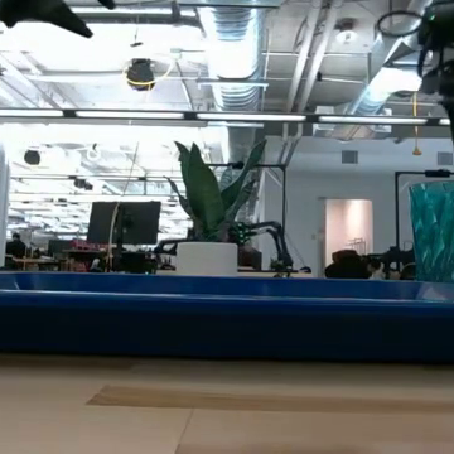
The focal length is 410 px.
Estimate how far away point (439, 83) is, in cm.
53.9
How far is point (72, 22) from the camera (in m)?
0.52
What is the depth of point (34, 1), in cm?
49.1
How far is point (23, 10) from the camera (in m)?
0.50
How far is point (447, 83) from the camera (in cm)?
53.3
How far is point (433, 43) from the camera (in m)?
0.63
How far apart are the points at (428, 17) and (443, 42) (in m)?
0.04
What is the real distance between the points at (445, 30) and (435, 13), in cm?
3.2
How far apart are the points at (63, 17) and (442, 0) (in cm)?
53.8
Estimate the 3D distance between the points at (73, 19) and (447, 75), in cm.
48.3
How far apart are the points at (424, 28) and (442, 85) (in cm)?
14.1
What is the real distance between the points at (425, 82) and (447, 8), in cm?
12.8
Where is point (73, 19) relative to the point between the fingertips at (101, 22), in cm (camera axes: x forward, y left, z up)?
0.6, 3.7, 0.6
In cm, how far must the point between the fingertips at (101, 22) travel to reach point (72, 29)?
3.9
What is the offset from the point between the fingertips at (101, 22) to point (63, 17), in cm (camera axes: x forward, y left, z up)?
-0.2, 4.6, 0.5
